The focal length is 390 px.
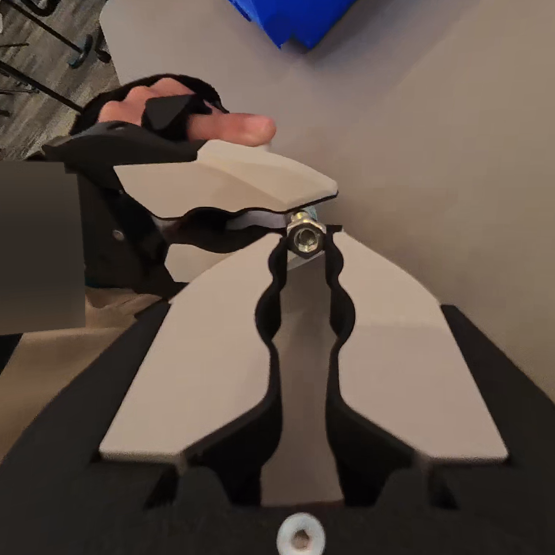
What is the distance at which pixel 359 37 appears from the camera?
295mm

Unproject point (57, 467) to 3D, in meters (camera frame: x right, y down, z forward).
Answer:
(-0.033, 0.029, 0.064)

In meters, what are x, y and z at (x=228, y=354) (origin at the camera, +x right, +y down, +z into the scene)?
(-0.009, 0.015, 0.082)

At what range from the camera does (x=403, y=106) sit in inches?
10.14

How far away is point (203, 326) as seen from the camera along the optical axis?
0.089 meters

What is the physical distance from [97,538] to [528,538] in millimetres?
56

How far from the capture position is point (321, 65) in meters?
0.313

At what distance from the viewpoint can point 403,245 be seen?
0.771 ft

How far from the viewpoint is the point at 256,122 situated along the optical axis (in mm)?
168

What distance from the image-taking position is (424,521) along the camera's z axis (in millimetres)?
51

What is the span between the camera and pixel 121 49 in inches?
21.35

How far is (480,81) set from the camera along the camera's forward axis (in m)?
0.229

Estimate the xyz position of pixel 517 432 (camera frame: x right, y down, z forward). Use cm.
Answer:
(4.1, 2.6, 6.4)
